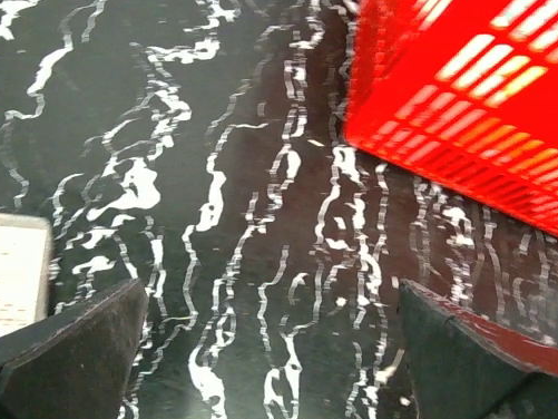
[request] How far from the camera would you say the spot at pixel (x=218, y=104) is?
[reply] Roughly 36.2 centimetres.
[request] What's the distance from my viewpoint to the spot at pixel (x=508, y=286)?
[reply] Roughly 42.2 centimetres.
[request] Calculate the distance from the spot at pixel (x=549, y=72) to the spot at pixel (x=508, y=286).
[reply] Roughly 22.2 centimetres.
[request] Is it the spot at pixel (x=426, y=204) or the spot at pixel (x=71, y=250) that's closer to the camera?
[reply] The spot at pixel (x=71, y=250).
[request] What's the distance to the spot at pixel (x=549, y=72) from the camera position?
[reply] Roughly 28.0 centimetres.
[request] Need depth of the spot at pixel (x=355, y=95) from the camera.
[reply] Roughly 39.5 centimetres.
